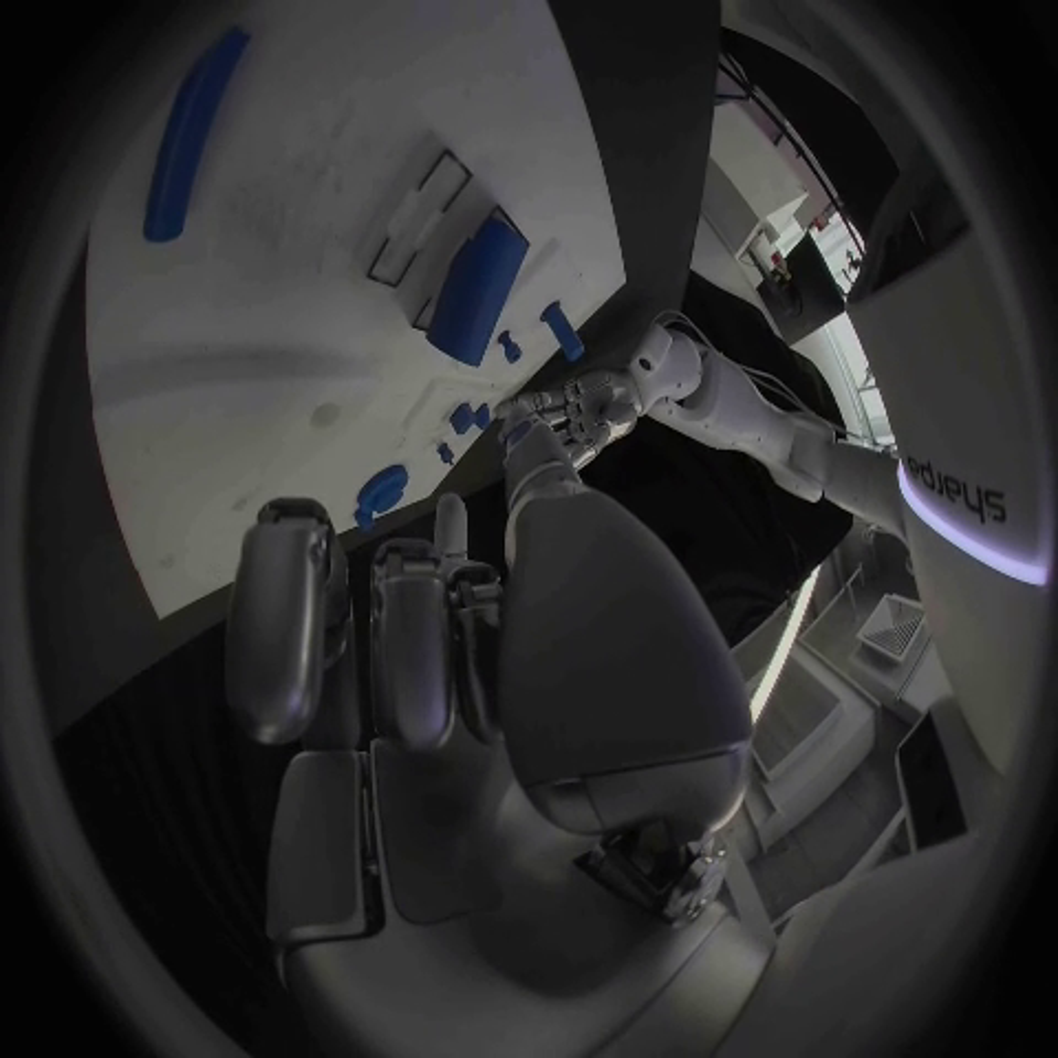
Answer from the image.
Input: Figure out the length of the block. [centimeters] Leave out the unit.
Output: 6.5
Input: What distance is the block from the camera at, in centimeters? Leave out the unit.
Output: 12.3
